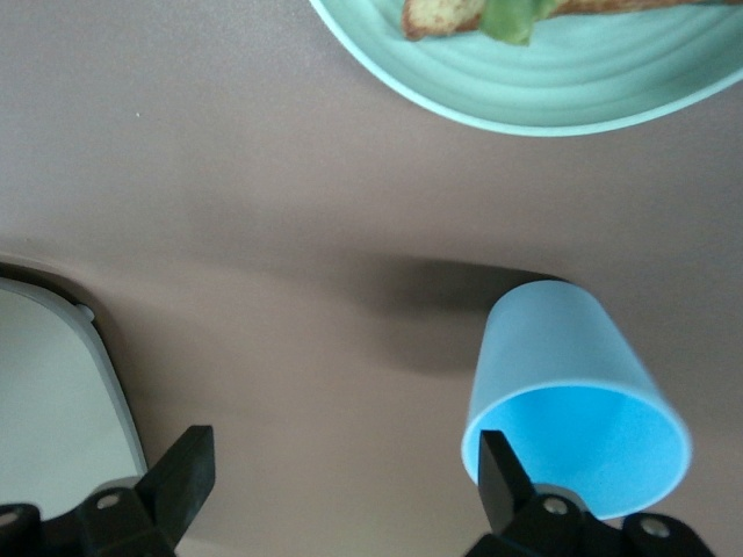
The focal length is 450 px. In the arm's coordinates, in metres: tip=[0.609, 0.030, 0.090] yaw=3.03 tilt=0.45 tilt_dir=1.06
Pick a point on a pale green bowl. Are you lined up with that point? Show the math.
Pale green bowl: pixel (594, 74)
Spot straight below the gripper: (388, 313)
Gap right in the image ≈ 0.079 m
Gap up in the image ≈ 0.121 m
Image right, in the arm's axes = (cos(yaw), sin(yaw)) = (cos(3.03), sin(3.03)) = (-0.994, 0.111)
Image up, in the arm's axes = (-sin(yaw), cos(yaw)) = (-0.111, -0.994)
Move = gap right × image right + gap up × image up = 0.079 × (-0.994, 0.111) + 0.121 × (-0.111, -0.994) = (-0.092, -0.112) m
Target = tip + move = (0.609, 0.030) + (-0.092, -0.112) = (0.517, -0.082) m
Length of the move = √((-0.092)² + (-0.112)²) = 0.145 m
Lined up (within 0.02 m)? 0.145 ≥ 0.02, so no
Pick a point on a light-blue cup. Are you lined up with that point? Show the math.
Light-blue cup: pixel (589, 426)
Spot straight below the gripper: (388, 313)
Gap right in the image ≈ 0.101 m
Gap up in the image ≈ -0.028 m
Image right, in the arm's axes = (cos(yaw), sin(yaw)) = (cos(3.03), sin(3.03)) = (-0.994, 0.111)
Image up, in the arm's axes = (-sin(yaw), cos(yaw)) = (-0.111, -0.994)
Move = gap right × image right + gap up × image up = 0.101 × (-0.994, 0.111) + (-0.028) × (-0.111, -0.994) = (-0.097, 0.039) m
Target = tip + move = (0.609, 0.030) + (-0.097, 0.039) = (0.512, 0.069) m
Length of the move = √((-0.097)² + 0.039²) = 0.105 m
Lined up (within 0.02 m)? 0.105 ≥ 0.02, so no
